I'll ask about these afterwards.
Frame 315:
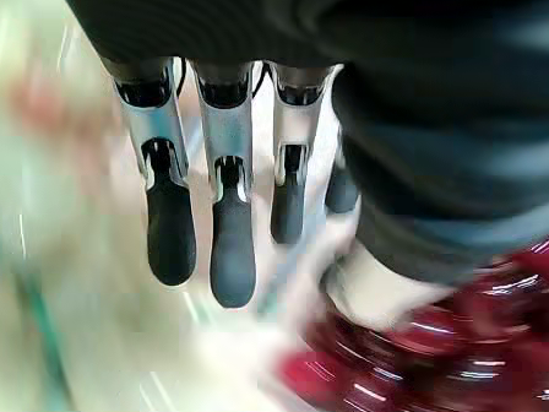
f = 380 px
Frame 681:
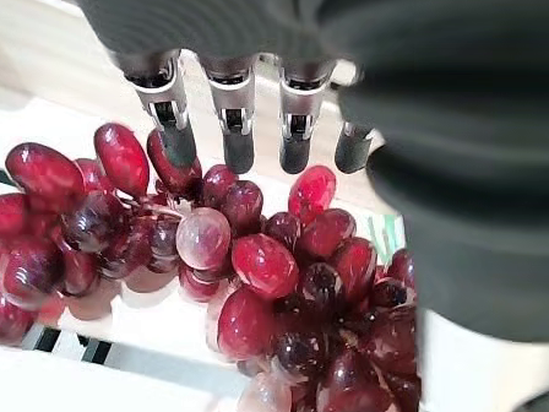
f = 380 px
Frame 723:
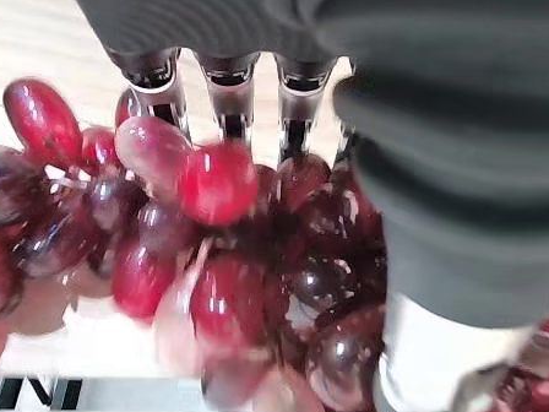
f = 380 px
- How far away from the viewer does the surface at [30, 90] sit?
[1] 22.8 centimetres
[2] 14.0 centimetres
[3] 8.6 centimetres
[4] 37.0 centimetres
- [2] 14.0 centimetres
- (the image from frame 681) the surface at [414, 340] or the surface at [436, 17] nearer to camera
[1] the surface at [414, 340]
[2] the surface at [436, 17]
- [2] the surface at [436, 17]
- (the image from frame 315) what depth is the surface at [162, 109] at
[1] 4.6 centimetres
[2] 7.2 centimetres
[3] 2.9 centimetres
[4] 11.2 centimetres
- [4] 11.2 centimetres
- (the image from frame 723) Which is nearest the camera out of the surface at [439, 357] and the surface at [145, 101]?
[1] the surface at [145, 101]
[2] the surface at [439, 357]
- [2] the surface at [439, 357]
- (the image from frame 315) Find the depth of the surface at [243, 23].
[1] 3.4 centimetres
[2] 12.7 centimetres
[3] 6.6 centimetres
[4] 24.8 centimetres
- [3] 6.6 centimetres
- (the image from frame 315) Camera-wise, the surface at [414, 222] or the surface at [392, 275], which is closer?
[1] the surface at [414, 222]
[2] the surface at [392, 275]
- [1] the surface at [414, 222]
